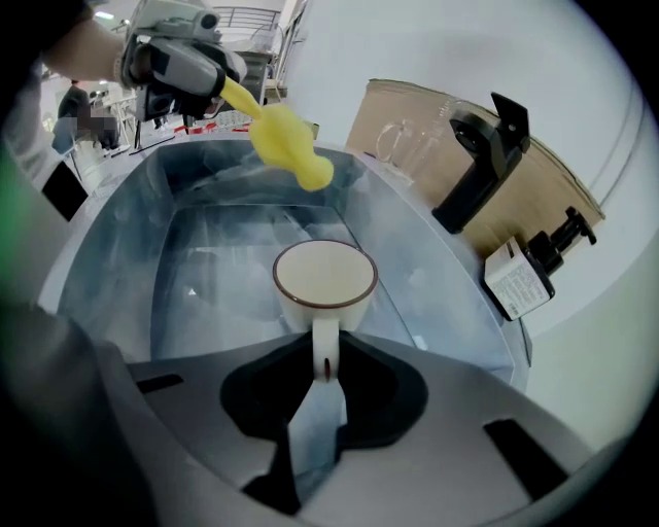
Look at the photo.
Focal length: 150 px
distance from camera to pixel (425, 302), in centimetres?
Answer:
approximately 19.2 centimetres
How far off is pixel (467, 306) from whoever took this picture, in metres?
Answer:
approximately 0.140 metres
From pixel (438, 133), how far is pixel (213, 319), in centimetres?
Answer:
approximately 47.5 centimetres
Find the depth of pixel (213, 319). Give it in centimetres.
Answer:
approximately 14.8 centimetres
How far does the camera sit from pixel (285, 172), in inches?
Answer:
approximately 10.2 inches
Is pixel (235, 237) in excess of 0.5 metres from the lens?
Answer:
no
